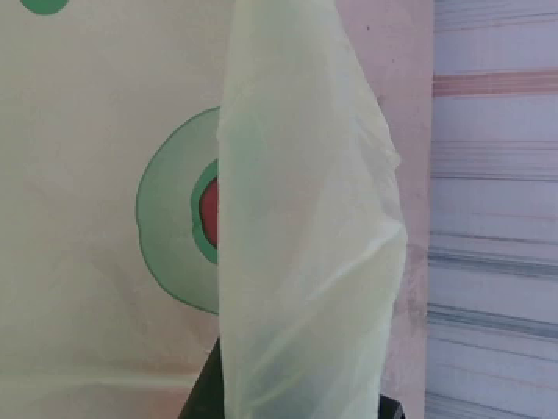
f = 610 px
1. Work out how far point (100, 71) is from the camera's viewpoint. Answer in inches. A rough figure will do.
Maybe 12in.
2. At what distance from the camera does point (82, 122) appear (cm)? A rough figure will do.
Maybe 29cm.
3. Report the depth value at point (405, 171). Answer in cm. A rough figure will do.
About 68cm from the camera.
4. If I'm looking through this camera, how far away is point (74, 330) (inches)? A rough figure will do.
About 12in from the camera.
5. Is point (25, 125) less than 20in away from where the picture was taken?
yes
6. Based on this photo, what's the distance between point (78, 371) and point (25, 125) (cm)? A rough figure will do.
I get 13cm.
